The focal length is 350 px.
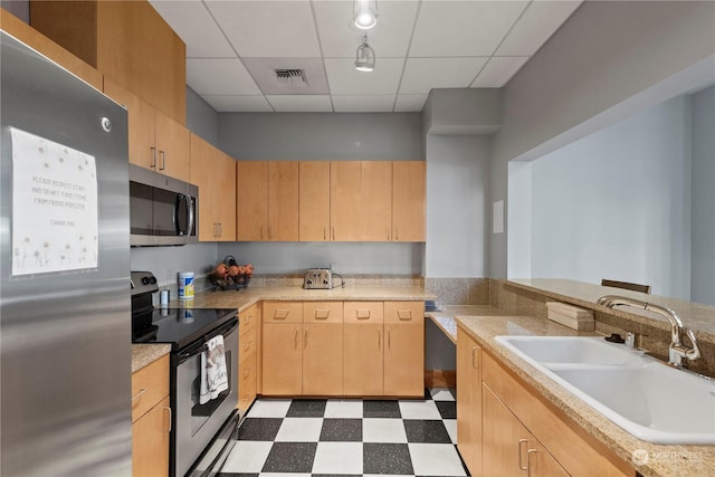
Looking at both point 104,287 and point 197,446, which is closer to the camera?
point 104,287

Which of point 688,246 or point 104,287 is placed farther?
point 688,246

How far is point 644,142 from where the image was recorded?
332 centimetres

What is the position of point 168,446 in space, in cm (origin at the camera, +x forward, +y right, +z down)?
(161, -86, 94)

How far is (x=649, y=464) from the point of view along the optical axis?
75 cm

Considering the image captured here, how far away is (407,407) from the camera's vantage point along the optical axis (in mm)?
2941

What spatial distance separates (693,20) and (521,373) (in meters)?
1.44

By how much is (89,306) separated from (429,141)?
301 cm

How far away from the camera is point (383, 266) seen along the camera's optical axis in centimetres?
369

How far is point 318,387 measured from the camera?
3.03 m

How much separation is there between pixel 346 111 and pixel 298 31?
1.43 meters

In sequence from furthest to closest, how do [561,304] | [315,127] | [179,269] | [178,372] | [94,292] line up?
1. [315,127]
2. [179,269]
3. [561,304]
4. [178,372]
5. [94,292]

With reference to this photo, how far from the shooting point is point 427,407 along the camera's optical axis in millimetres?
2945

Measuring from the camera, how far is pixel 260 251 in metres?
3.70

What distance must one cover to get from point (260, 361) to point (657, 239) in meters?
3.77

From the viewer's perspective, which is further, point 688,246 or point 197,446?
point 688,246

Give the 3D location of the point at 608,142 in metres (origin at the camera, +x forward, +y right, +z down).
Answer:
(3.25, 2.30, -0.88)

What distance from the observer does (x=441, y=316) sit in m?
2.94

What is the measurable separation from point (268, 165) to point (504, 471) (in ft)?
9.64

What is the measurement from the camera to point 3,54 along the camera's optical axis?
631 mm

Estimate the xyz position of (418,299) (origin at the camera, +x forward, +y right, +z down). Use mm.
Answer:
(3057, 525, 529)

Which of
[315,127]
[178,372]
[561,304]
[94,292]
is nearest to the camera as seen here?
[94,292]

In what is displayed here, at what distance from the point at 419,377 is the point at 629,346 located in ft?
5.93
